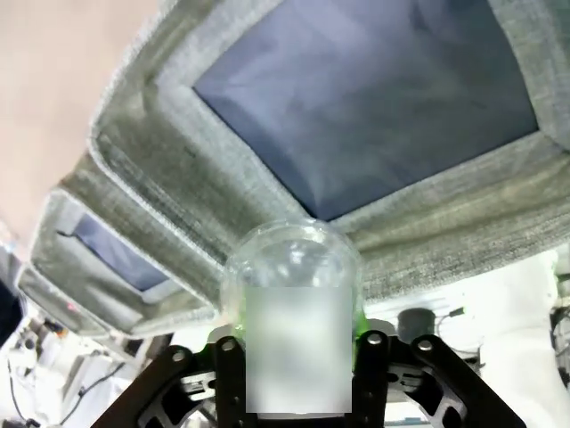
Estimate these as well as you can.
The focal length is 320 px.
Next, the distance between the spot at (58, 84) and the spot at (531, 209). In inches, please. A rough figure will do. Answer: The distance of the spot at (58, 84) from the spot at (531, 209) is about 17 inches.
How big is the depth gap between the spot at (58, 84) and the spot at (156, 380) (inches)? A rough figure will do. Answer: The camera's distance to the spot at (58, 84) is greater than its distance to the spot at (156, 380) by 7 inches.
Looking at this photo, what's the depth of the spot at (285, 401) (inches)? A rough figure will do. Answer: The scene depth at the spot at (285, 401) is 3 inches.
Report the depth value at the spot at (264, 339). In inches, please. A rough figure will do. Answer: The camera is separated from the spot at (264, 339) by 4 inches.
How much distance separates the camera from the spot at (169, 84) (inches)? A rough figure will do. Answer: The spot at (169, 84) appears at a camera distance of 9 inches.
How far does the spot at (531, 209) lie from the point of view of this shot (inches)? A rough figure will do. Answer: The spot at (531, 209) is at a depth of 7 inches.
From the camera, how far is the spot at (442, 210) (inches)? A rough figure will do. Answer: In camera coordinates, the spot at (442, 210) has a depth of 9 inches.
